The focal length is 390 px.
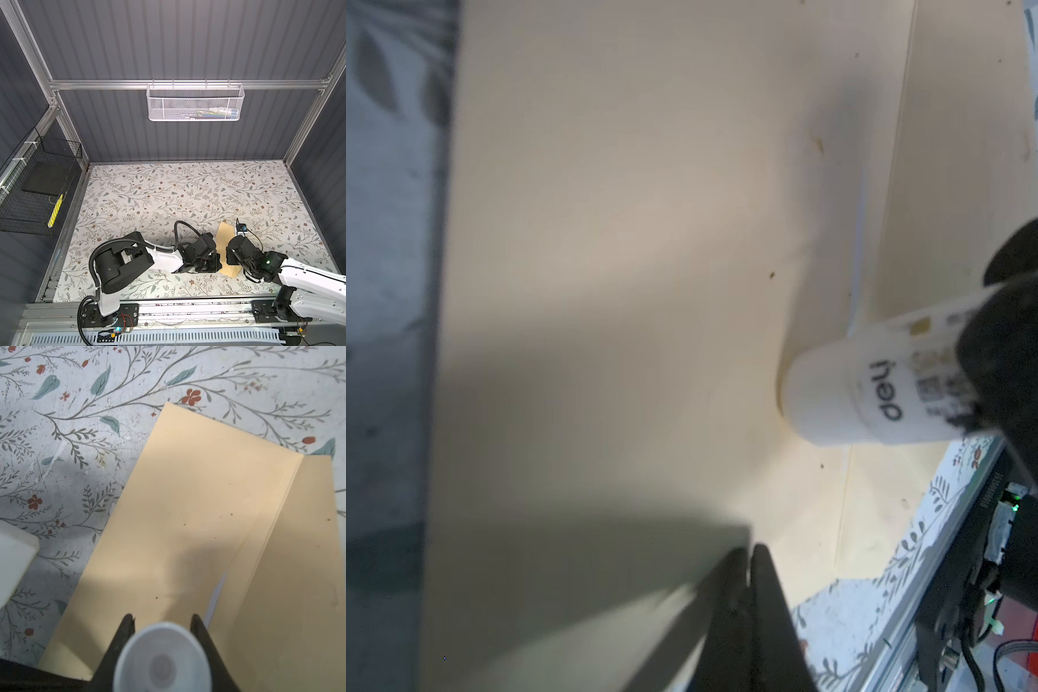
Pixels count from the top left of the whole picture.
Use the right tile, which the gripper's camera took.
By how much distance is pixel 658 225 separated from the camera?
6.8 cm

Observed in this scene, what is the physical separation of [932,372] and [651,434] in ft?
0.172

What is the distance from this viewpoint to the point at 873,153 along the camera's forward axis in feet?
0.329

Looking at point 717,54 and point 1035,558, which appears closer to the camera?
point 717,54

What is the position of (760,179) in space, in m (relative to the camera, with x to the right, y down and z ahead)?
(0.015, -0.032, 0.079)

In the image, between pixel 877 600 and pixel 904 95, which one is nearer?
pixel 904 95

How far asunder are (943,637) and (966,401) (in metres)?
0.205

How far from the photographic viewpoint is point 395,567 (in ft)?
0.188

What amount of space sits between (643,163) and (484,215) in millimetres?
24

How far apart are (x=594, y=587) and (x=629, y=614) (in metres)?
0.011

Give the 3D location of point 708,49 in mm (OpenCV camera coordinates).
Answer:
(3, -48, 68)

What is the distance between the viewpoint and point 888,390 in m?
0.070

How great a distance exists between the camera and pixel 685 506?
0.083 metres

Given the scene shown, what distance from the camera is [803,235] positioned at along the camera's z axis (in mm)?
89

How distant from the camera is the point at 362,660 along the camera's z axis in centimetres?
5.7

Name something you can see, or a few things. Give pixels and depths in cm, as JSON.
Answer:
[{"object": "envelope", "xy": [612, 240], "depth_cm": 6.4}]

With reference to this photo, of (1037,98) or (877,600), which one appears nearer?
(877,600)

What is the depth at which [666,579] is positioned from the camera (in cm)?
8.3
